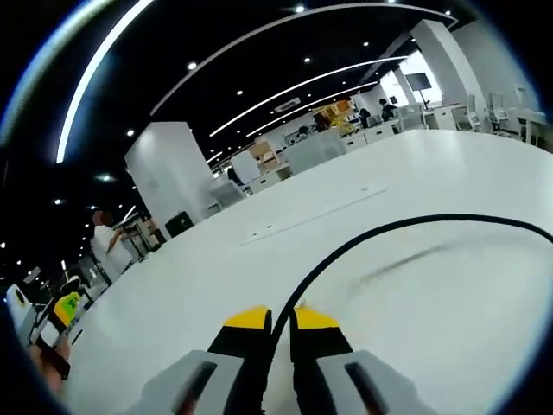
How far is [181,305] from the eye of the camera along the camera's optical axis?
23.9 centimetres

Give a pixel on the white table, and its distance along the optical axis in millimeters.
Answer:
[216,277], 276 millimeters

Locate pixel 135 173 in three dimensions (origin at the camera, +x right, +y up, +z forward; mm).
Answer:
(-2601, 847, 2458)

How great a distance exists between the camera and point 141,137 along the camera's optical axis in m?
2.193

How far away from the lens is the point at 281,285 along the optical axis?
18.7 centimetres

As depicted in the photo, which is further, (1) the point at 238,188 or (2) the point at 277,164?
(2) the point at 277,164

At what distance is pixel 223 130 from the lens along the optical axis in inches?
185.05

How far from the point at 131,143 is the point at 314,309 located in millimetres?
3775

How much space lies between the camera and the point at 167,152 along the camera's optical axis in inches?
92.86

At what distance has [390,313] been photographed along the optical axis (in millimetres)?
96

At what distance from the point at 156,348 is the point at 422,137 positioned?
866 mm

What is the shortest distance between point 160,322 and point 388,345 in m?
0.303

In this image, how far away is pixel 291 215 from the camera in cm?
37.1

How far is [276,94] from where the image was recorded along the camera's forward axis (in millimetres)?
4159

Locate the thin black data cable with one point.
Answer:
(380, 230)

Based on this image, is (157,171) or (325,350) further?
(157,171)

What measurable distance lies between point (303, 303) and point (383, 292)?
0.069m

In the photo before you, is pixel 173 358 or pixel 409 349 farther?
pixel 173 358

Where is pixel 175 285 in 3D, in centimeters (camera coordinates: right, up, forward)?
(-22.0, -13.9, 32.6)
